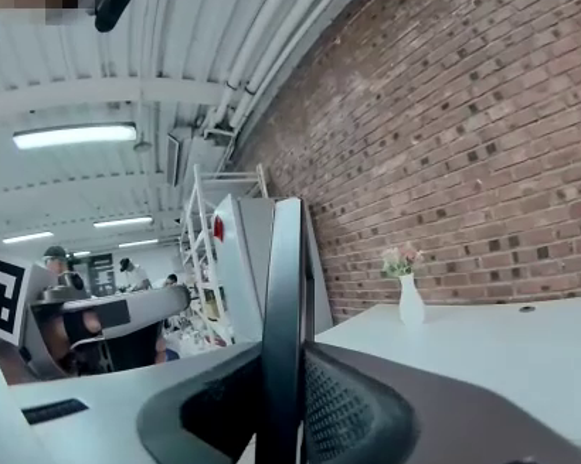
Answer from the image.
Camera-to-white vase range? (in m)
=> 0.77
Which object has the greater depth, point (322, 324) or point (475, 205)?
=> point (322, 324)
